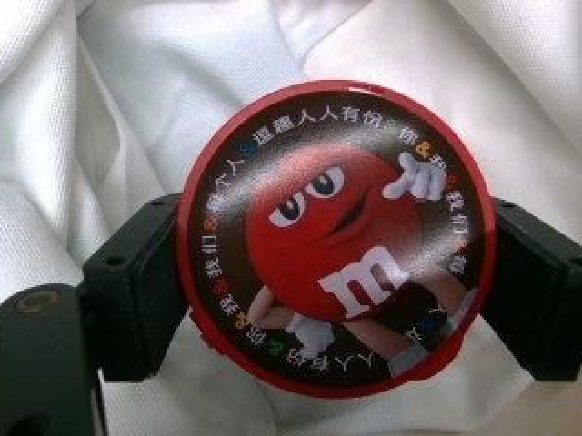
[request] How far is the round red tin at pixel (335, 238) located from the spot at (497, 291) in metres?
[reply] about 0.042 metres
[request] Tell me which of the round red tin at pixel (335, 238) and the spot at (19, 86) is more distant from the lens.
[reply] the spot at (19, 86)
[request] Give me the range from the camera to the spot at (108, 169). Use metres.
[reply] about 0.143 metres
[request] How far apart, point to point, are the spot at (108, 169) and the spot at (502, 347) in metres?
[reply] about 0.151 metres
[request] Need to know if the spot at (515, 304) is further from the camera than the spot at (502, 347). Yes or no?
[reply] no
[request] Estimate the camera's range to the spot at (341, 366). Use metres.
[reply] about 0.068 metres
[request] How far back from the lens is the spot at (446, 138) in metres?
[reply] about 0.069 metres
